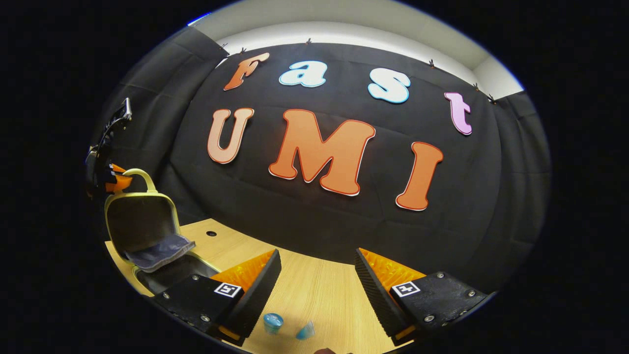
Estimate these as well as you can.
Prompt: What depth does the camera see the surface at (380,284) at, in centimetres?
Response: 7.9 centimetres

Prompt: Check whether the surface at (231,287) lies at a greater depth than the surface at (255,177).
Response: No

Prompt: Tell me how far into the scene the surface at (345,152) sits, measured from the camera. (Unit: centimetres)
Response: 57.5 centimetres

